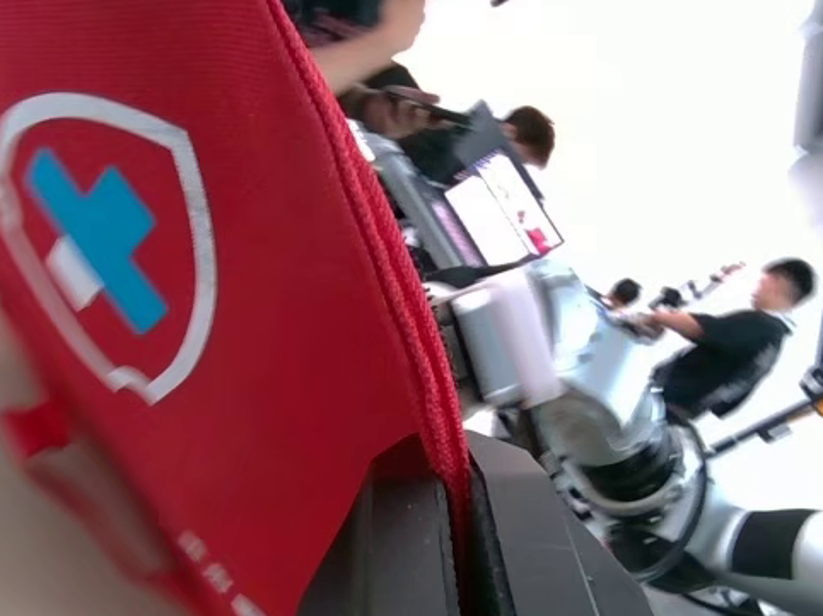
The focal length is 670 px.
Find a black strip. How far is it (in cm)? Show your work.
Location: (762, 552)
Endpoints: (757, 576), (780, 510)
Size in the image = sqrt((780 - 757)^2 + (576 - 510)^2) = 70 px
Actual size ≈ 4.2 cm
Depth = focal length * actual size / size in the image = 670 * 4.2 / 70 = 40.2 cm
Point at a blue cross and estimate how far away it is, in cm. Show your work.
Location: (106, 219)
Endpoints: (48, 149), (163, 300)
Size in the image = sqrt((163 - 48)^2 + (300 - 149)^2) = 190 px
Actual size ≈ 4.2 cm
Depth = focal length * actual size / size in the image = 670 * 4.2 / 190 = 14.8 cm
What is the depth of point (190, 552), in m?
0.20
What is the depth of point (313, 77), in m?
0.08
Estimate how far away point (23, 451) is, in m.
0.21
